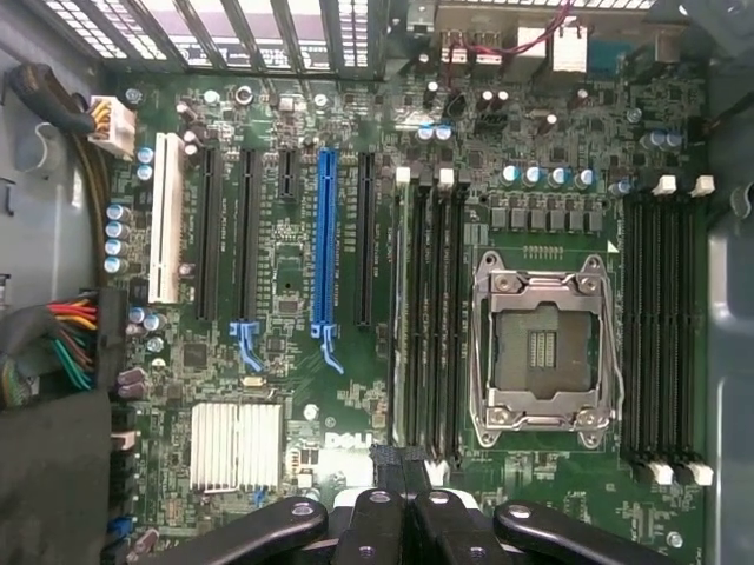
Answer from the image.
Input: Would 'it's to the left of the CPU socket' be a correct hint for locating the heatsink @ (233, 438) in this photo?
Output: Yes
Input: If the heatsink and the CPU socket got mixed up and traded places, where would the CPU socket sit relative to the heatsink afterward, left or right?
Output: Left
